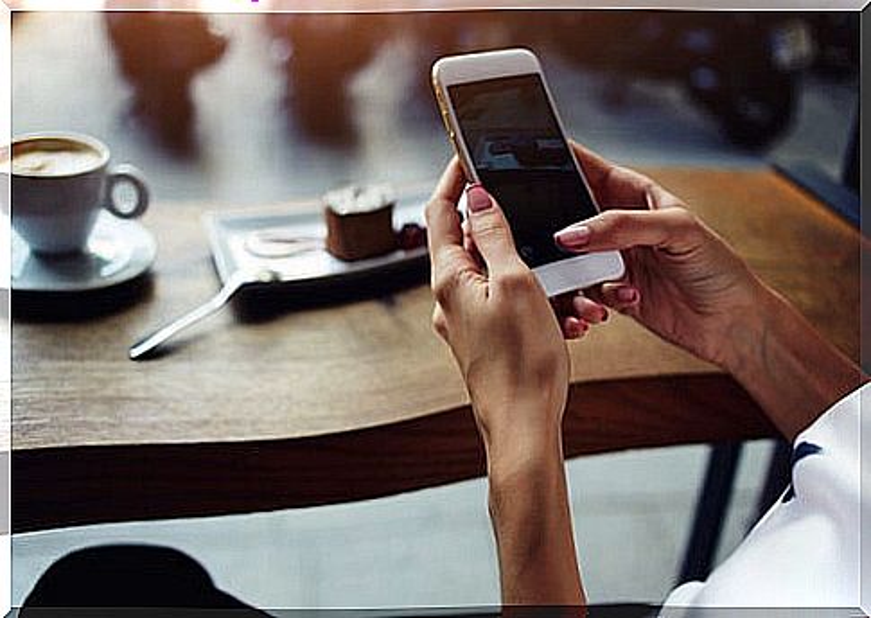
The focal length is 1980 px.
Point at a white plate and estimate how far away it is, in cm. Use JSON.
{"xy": [300, 245], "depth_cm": 167.6}
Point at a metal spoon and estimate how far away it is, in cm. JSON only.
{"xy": [200, 311], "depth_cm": 164.1}
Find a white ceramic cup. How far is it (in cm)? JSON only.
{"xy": [67, 189], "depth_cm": 160.7}
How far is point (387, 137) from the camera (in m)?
1.685
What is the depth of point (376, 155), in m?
1.692
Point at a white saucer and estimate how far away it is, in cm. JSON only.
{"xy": [90, 264], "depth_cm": 163.5}
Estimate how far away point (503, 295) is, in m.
1.421
